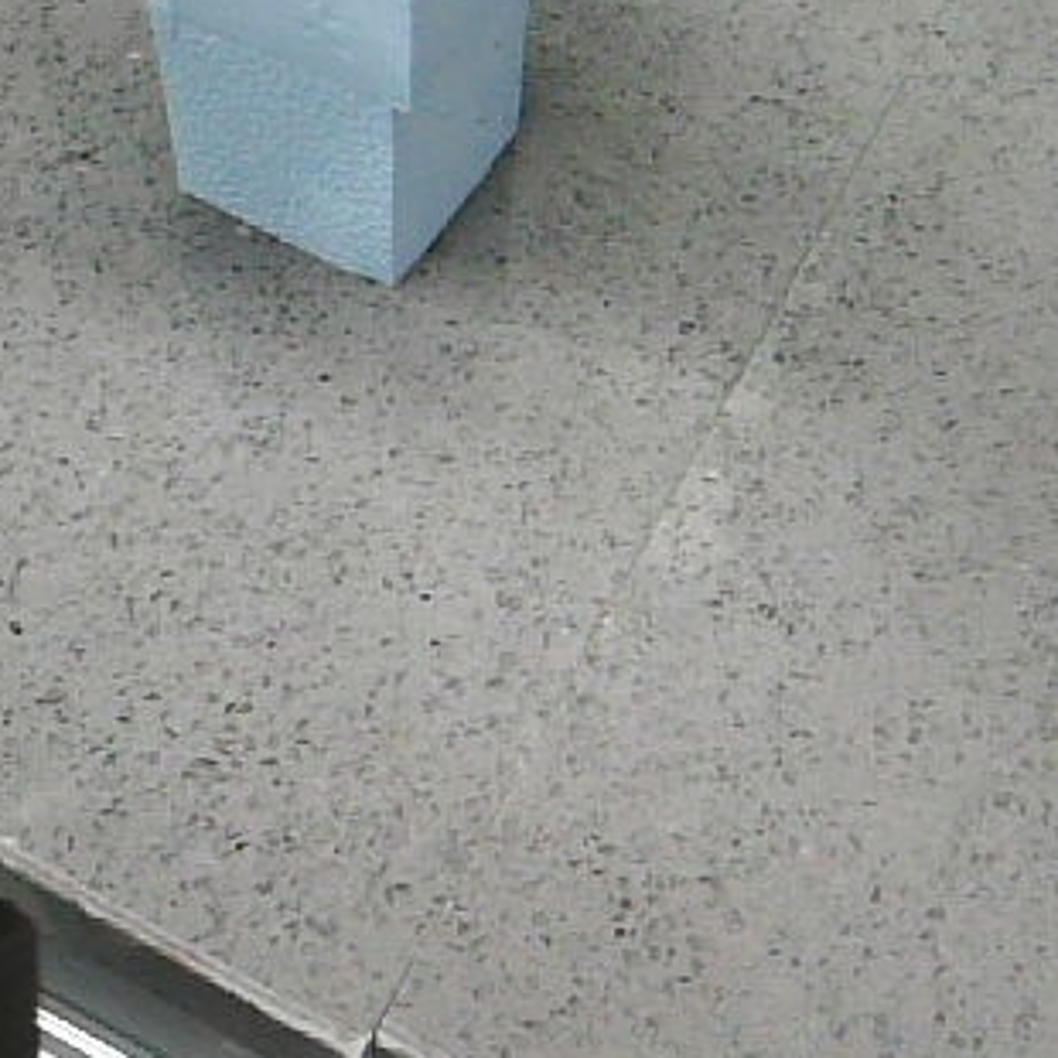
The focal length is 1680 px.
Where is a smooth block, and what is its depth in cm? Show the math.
Location: (360, 179)
Endpoints: (171, 122), (487, 171)
Span in the image = sqrt((487 - 171)**2 + (171 - 122)**2) = 320 px
Physical span ~ 7.4 cm
Depth = focal length * physical span / span in the image = 1680 * 7.4 / 320 = 38.9 cm
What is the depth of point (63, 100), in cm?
41.7
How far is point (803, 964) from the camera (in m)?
0.306
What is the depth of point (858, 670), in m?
0.341
